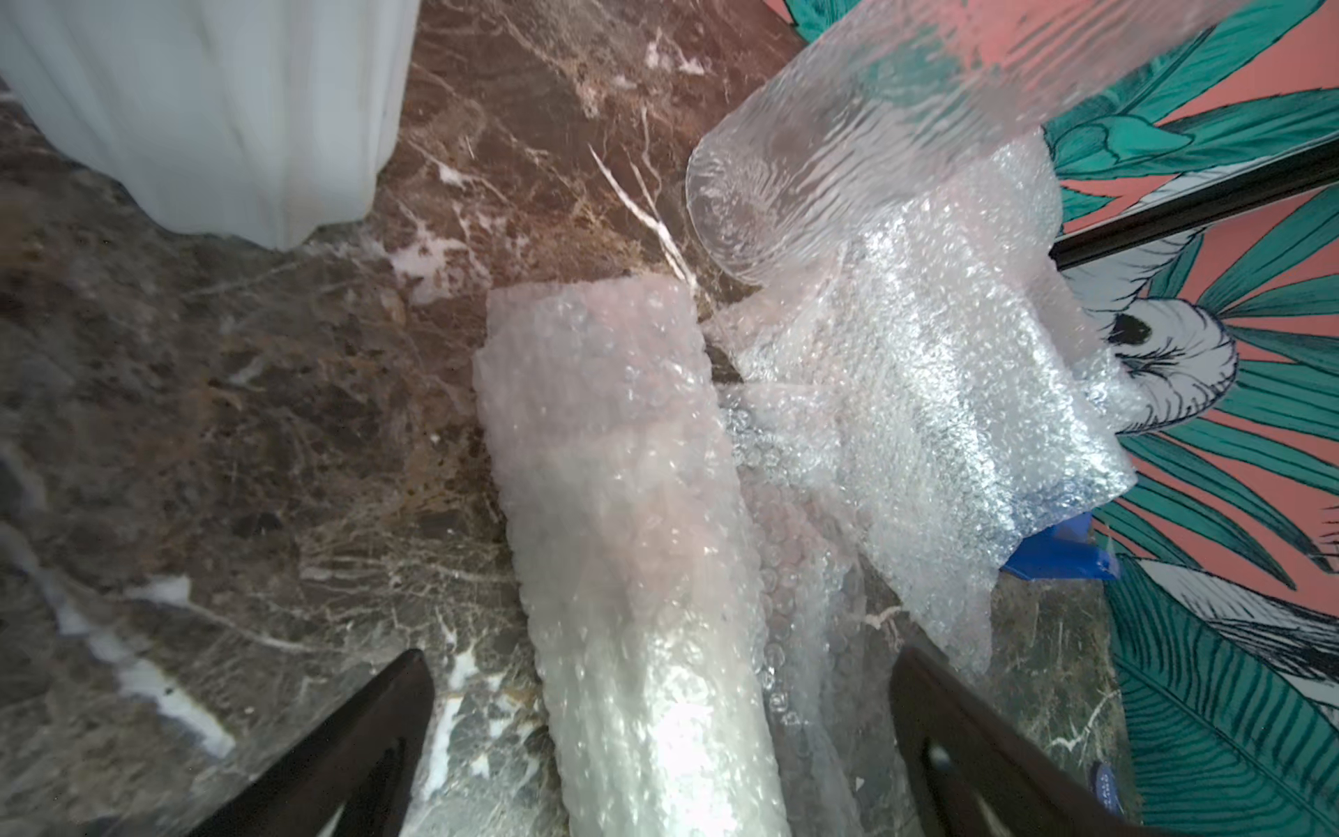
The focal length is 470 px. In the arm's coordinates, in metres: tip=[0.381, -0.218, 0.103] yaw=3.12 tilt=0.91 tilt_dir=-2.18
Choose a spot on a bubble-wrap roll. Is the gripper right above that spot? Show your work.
Bubble-wrap roll: pixel (634, 556)
Going straight down, the gripper lands at: (536, 623)
Offset right in the picture ≈ 0.015 m
Offset up in the picture ≈ 0.019 m
Picture right, in the arm's axes = (cos(yaw), sin(yaw)) = (cos(3.12), sin(3.12)) = (-1.000, 0.022)
Picture up, in the arm's axes = (-sin(yaw), cos(yaw)) = (-0.022, -1.000)
Move = offset right · picture right + offset up · picture up = 0.015 · (-1.000, 0.022) + 0.019 · (-0.022, -1.000) = (-0.015, -0.019) m
Target = tip + move = (0.381, -0.218) + (-0.015, -0.019) = (0.366, -0.237) m
Length of the move = √((-0.015)² + (-0.019)²) = 0.024 m
Lined up (within 0.02 m)? 0.024 ≥ 0.02, so no
